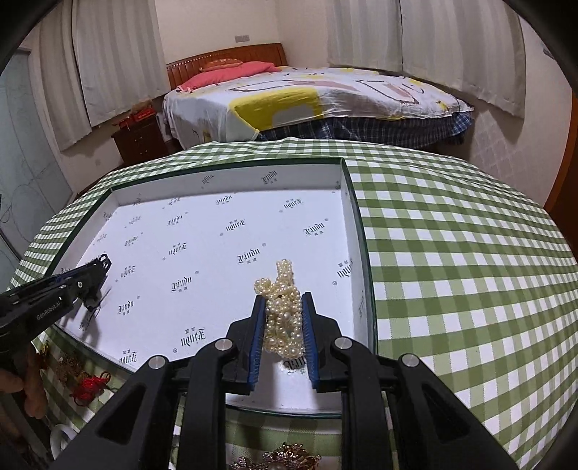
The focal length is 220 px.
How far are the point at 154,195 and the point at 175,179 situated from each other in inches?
1.86

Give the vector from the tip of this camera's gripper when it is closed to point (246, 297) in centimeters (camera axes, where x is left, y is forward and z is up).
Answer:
(2.7, 2.3, 0.2)

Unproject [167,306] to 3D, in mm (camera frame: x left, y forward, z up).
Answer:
(90, 152, -46)

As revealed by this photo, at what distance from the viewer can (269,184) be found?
0.774 feet

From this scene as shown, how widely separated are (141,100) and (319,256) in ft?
8.130

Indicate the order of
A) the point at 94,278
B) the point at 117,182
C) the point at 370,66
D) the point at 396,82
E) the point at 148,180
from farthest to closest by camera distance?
1. the point at 370,66
2. the point at 396,82
3. the point at 117,182
4. the point at 148,180
5. the point at 94,278

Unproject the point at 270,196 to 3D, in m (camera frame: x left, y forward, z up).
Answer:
(0.012, 0.231, 0.055)

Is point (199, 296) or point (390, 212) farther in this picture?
point (390, 212)

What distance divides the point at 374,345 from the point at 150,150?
2.298 metres

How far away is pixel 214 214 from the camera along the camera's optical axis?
0.729ft

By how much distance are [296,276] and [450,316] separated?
0.121 meters

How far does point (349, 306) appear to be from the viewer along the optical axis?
0.138m

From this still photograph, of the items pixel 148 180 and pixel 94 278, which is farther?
pixel 148 180

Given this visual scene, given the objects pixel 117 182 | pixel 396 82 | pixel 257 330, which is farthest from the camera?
pixel 396 82

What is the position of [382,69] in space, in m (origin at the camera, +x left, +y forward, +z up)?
(-0.743, 1.123, 1.331)

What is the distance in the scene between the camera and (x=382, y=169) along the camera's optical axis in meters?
0.242

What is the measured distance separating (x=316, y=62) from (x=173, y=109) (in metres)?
1.573

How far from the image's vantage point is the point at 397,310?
0.433ft

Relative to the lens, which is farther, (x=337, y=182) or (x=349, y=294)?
(x=337, y=182)

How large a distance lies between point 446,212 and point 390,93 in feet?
2.433

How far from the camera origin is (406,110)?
0.596m

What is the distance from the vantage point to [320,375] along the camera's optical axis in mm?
63

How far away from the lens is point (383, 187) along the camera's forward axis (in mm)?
225

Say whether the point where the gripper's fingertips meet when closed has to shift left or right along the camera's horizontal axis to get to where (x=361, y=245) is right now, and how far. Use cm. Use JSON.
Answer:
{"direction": "right", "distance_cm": 4.9}

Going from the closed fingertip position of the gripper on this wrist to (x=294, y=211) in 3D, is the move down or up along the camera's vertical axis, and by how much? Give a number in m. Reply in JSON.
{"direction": "up", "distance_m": 0.071}

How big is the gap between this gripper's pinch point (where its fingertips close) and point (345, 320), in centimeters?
4.0

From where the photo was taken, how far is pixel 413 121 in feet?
2.084
